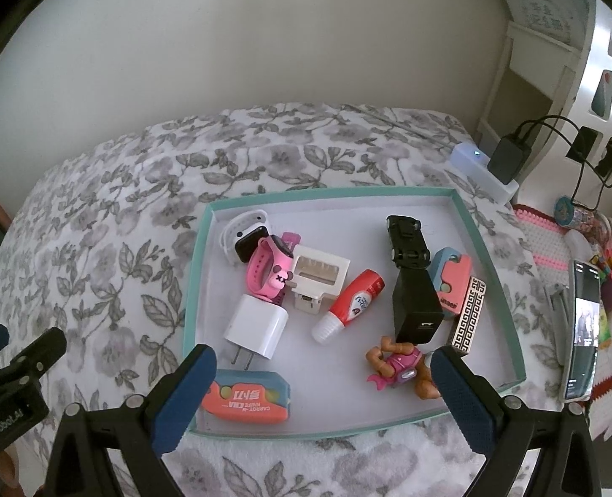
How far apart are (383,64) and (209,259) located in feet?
1.59

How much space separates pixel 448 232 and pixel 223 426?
0.991ft

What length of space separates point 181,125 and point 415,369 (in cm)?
57.4

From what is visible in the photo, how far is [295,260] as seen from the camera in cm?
22.3

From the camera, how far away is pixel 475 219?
0.921 ft

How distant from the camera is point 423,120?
16.66 inches

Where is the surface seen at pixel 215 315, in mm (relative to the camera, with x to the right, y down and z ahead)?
(-86, 62, 228)

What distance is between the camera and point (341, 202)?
0.936 feet

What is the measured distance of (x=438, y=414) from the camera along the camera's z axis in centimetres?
14.5

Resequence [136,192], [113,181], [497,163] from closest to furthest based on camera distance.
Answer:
[497,163], [136,192], [113,181]

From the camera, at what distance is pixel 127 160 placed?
41.7cm

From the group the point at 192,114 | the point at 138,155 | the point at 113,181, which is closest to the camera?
the point at 113,181

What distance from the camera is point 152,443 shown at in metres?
0.05

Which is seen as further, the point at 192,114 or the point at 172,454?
the point at 192,114

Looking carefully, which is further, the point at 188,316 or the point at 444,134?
the point at 444,134

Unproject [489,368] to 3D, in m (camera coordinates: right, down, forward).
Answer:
(0.170, 0.109, 0.178)

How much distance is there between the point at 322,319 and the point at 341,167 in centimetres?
21.8

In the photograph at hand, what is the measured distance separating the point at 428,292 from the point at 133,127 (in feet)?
2.37

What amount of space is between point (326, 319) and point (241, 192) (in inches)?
7.97

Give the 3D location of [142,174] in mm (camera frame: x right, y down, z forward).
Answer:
(-279, -131, 369)

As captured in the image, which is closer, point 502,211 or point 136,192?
point 502,211

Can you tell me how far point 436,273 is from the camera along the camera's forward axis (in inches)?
8.60

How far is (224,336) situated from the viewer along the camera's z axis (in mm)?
191
